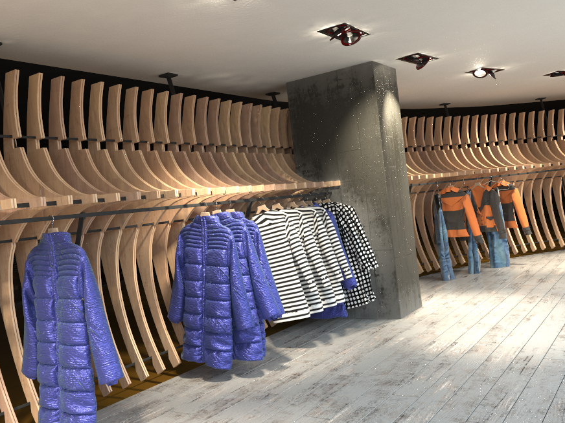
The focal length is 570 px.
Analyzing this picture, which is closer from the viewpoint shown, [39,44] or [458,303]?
[39,44]

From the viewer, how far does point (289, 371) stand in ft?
15.3

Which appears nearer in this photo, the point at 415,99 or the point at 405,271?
the point at 405,271

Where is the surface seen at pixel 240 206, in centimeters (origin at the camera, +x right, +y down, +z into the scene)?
(-43, -6, 580)

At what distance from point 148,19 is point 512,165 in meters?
7.33

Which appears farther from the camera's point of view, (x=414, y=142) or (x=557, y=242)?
(x=557, y=242)

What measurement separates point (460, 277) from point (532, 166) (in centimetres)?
247

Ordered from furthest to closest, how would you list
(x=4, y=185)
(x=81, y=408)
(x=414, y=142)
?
1. (x=414, y=142)
2. (x=4, y=185)
3. (x=81, y=408)

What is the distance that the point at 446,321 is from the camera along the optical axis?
227 inches

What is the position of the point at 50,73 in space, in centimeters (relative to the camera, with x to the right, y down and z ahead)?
(-230, -137, 569)

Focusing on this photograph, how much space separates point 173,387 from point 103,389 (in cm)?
55

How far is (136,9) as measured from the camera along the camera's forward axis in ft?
12.7

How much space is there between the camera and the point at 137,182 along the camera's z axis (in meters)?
4.76

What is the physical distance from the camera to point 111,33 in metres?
4.33

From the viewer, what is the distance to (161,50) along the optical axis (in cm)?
488

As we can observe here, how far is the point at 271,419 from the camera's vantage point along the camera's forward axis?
3663 mm

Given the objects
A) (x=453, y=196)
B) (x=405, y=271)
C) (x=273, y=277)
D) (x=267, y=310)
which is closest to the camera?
(x=267, y=310)

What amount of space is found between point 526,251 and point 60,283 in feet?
27.6

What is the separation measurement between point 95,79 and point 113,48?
5.12ft

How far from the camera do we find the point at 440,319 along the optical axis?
19.4 feet

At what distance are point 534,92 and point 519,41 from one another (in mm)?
4068

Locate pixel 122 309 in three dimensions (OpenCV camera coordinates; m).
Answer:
(-1.31, 0.80, 4.70)

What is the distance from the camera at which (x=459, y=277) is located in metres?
8.47
